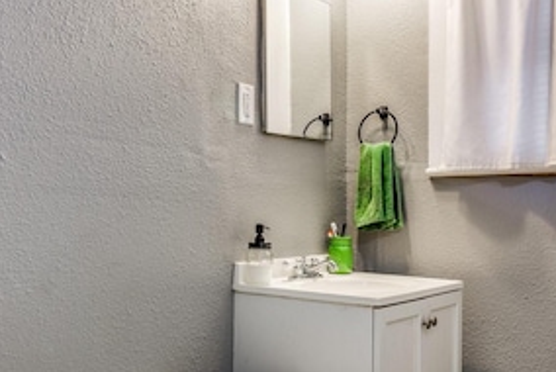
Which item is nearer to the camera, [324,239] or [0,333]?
[0,333]

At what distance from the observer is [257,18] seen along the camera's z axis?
2.13m

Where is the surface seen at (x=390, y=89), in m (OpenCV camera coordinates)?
(0.43, -0.36, 2.38)

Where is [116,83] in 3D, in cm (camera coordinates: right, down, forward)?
(-44, -28, 163)

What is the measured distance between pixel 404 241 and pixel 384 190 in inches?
8.7

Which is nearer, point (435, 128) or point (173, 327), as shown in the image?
point (173, 327)

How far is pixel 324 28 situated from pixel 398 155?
1.86ft

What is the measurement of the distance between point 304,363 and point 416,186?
0.87 meters

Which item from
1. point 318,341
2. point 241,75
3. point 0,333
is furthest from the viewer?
point 241,75

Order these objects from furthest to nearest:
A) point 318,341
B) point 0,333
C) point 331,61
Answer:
point 331,61, point 318,341, point 0,333

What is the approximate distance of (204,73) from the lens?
74.9 inches

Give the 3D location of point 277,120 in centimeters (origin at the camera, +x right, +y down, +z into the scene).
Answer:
(-1, -23, 215)

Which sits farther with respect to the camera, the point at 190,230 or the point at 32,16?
the point at 190,230

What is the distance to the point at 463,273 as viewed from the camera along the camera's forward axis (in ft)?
7.13

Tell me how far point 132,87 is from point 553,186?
139 centimetres

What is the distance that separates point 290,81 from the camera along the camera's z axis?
222 centimetres

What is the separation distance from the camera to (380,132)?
241 cm

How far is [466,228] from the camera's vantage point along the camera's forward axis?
7.15ft

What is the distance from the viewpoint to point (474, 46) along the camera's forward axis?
2.18 m

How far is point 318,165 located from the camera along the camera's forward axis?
236 cm

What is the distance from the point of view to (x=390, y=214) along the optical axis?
2242mm

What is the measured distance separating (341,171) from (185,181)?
2.79ft

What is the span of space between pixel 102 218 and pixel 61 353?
368 millimetres
